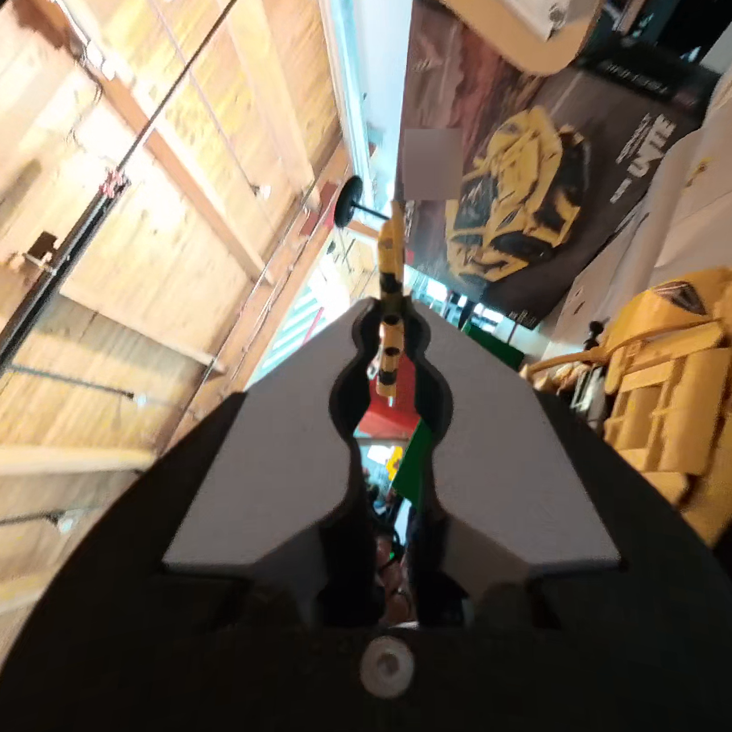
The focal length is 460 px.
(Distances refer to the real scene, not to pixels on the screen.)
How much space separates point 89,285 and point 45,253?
30.38 inches

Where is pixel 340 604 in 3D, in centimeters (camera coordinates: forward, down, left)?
(29.9, 15.1, 1.4)

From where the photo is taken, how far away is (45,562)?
4518 mm

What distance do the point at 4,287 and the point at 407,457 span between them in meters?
3.31

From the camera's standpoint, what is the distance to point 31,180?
282.2 centimetres

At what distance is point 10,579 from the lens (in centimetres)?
422.2

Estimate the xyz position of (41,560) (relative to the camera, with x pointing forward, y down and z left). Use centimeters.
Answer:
(446.6, 176.4, 291.9)

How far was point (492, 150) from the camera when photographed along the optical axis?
18.06 inches

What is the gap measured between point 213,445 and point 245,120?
4962 millimetres

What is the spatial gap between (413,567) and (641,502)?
9.51 inches

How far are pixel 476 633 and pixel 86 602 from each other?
0.163 feet

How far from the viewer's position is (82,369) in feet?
12.78

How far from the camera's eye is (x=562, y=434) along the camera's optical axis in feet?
0.27

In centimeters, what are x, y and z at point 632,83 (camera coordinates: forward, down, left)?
(34.6, -22.7, -21.6)

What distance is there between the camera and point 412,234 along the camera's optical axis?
0.65 metres

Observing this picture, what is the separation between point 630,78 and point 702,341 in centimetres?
32.7

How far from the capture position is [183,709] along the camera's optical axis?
49 mm

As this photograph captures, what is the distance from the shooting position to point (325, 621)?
28.1cm
